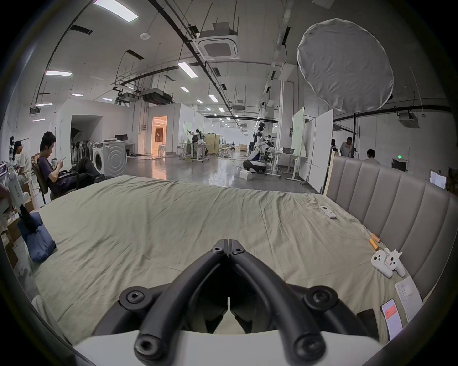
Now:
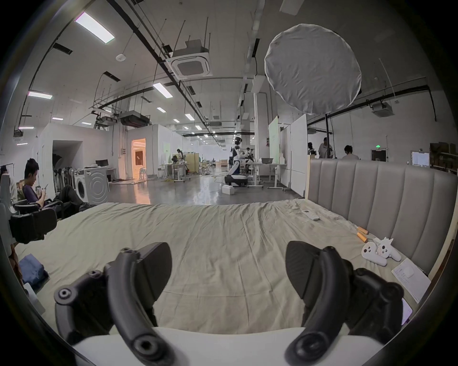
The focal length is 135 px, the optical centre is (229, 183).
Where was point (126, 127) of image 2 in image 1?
[148, 103]
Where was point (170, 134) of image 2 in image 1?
[192, 113]
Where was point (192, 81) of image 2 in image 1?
[218, 63]
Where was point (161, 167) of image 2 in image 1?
[181, 145]
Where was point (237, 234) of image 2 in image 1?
[255, 220]
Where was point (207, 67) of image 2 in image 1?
[235, 50]
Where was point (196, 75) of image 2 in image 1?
[223, 57]
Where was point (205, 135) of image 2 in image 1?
[228, 118]
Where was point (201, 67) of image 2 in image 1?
[229, 49]
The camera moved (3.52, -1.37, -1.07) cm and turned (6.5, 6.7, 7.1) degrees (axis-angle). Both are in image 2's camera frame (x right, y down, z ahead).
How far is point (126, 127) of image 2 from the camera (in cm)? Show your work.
Same point in image 1: (148, 103)
Lens distortion: too large to triangulate
Depth by eye ≈ 594.6 cm
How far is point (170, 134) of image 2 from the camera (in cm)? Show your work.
Same point in image 1: (192, 113)
Lens distortion: too large to triangulate
Depth by eye ≈ 737.0 cm
